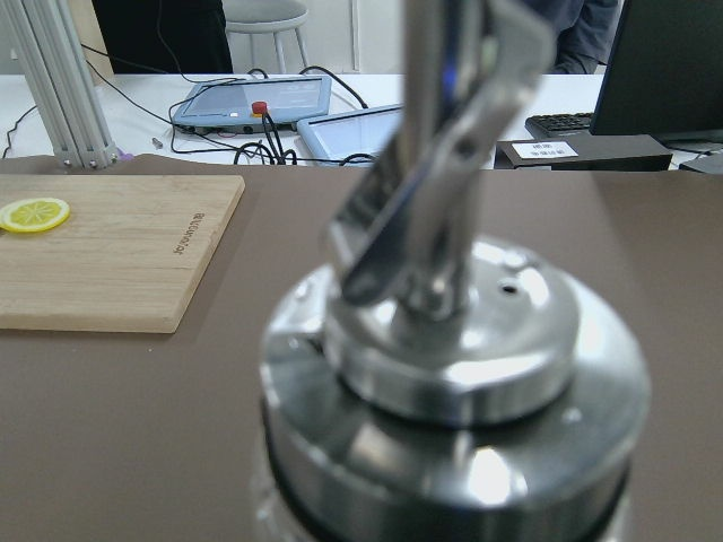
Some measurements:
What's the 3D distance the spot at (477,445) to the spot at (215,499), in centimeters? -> 23.4 centimeters
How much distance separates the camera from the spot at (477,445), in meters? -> 0.124 meters
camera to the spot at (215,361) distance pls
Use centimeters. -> 39.1 centimeters
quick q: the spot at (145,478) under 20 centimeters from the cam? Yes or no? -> No
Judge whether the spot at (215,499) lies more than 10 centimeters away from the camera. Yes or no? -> Yes
